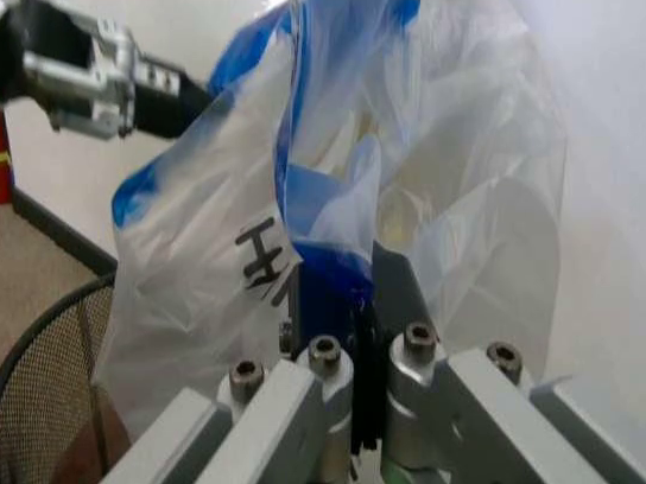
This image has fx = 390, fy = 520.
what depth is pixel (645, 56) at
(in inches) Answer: 13.0
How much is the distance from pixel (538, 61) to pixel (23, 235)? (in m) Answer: 1.027
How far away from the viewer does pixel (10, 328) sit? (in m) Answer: 0.664
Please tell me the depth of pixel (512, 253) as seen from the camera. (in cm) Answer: 39.8
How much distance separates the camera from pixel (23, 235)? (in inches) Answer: 33.6
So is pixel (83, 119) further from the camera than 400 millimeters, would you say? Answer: No
